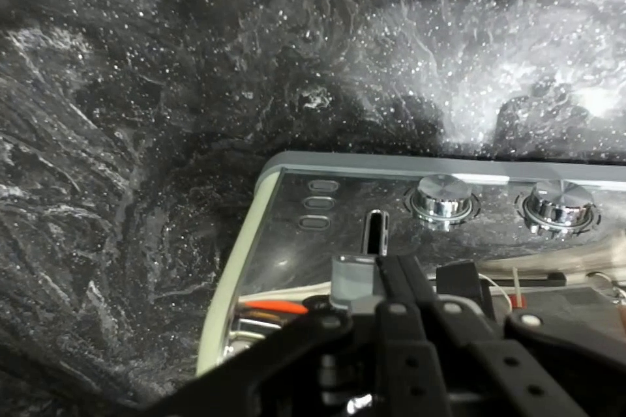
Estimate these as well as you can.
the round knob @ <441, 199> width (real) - 1.2 inches.
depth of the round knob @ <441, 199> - 9.6 inches.
